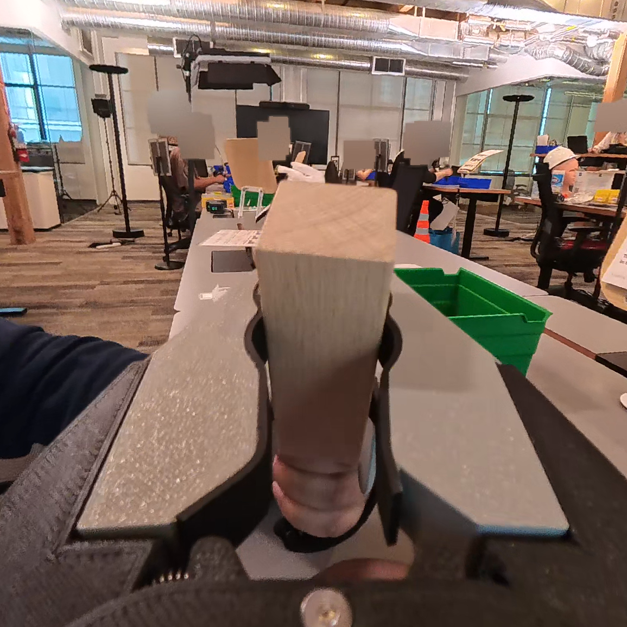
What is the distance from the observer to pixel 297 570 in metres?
0.283

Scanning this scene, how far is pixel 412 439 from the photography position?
7.6 centimetres

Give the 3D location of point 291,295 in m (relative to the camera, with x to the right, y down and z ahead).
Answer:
(-0.005, -0.004, 0.101)

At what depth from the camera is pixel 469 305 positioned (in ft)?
2.074

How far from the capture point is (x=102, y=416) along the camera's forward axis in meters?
0.081

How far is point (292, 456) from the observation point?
142 mm

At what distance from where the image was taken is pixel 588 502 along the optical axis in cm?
6.5

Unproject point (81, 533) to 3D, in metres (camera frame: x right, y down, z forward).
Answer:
(-0.033, 0.031, 0.062)

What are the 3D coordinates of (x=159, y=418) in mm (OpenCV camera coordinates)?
(-28, 19, 80)

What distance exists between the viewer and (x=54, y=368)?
1.248ft

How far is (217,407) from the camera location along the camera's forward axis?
0.271 feet

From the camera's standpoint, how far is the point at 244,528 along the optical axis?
0.241ft
